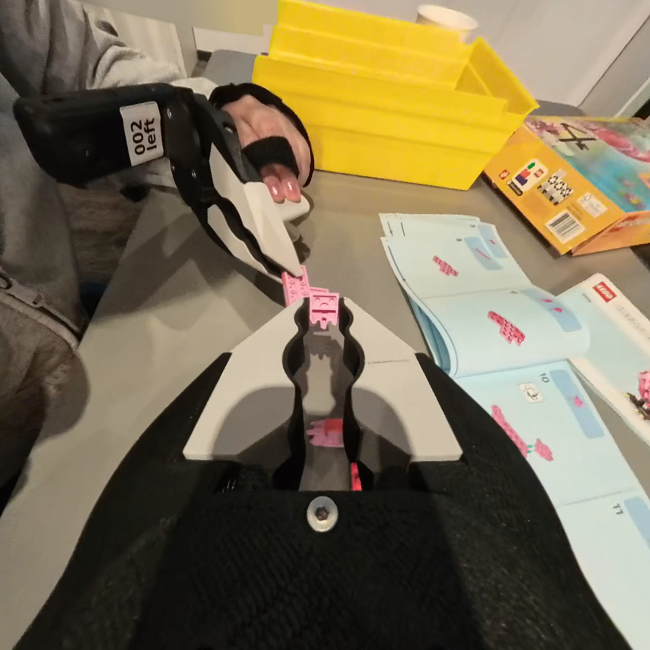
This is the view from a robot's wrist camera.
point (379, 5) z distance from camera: 189.6 cm
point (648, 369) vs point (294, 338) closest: point (294, 338)
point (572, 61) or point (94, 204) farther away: point (572, 61)
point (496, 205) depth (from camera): 35.6 cm
